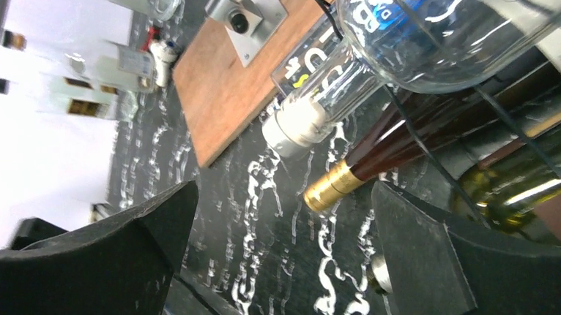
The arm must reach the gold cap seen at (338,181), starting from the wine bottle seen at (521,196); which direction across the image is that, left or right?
left
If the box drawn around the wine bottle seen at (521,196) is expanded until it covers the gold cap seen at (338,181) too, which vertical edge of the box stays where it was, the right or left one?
right
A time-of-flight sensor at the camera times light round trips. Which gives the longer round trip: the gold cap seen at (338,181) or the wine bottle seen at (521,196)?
the gold cap
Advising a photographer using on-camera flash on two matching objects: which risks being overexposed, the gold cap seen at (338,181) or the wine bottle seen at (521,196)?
the wine bottle
